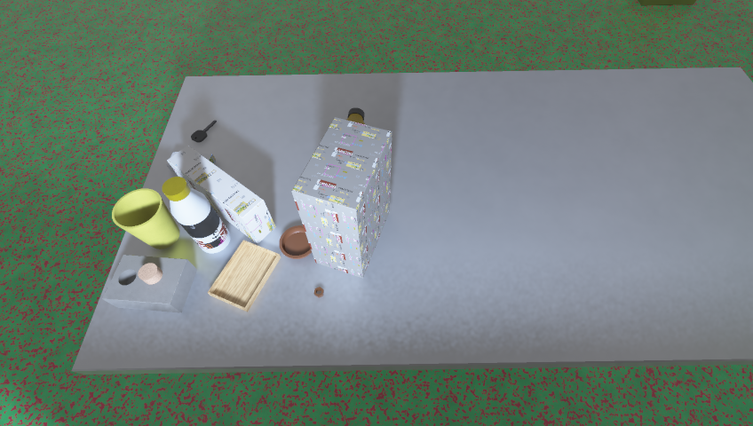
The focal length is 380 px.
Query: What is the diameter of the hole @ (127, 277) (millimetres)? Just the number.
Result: 24
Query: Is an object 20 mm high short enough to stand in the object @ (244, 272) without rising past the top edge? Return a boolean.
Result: False
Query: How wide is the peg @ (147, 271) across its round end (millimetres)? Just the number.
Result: 25
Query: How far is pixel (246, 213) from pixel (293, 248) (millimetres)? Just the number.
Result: 94
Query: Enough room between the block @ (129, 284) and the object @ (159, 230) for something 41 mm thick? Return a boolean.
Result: False
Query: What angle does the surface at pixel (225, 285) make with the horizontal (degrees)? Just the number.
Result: 0
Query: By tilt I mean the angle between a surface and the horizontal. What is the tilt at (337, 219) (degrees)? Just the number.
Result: 90
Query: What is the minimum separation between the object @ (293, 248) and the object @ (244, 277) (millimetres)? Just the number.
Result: 5
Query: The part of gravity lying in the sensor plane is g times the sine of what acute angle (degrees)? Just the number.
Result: 32
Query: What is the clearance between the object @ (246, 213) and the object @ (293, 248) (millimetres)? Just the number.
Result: 24
